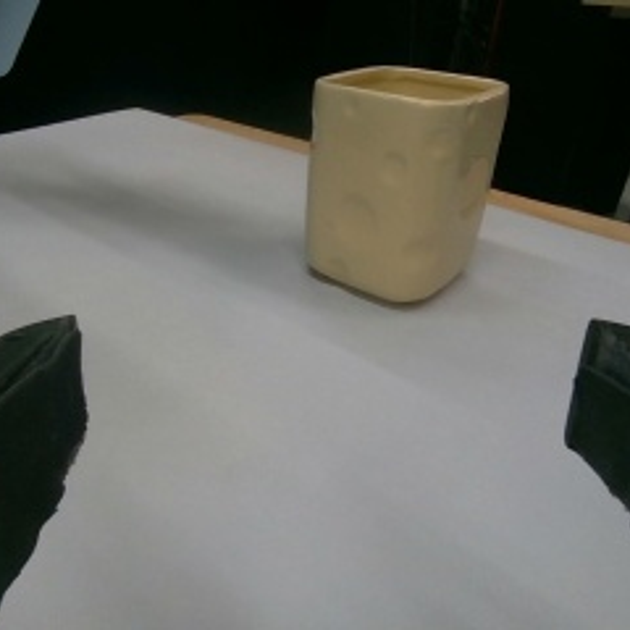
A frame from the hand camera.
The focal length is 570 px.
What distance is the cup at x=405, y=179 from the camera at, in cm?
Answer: 27.6 cm.
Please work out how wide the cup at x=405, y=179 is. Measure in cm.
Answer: 9.6 cm.
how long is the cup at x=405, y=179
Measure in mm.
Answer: 137 mm.
